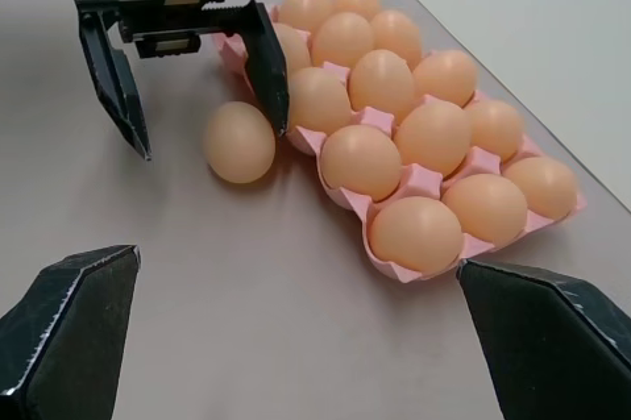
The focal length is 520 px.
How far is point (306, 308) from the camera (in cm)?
23.7
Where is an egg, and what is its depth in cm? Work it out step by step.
Position in the image: (360, 158)
Opposite edges: (321, 148), (401, 171)
Apparent size = √((401 - 321)² + (171 - 148)²) = 83 px
Physical size ≈ 4.2 cm
Distance from the camera = focal length · physical size / apparent size = 520 · 4.2 / 83 = 26.3 cm
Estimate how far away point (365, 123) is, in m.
0.282
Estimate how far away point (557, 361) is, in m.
0.072
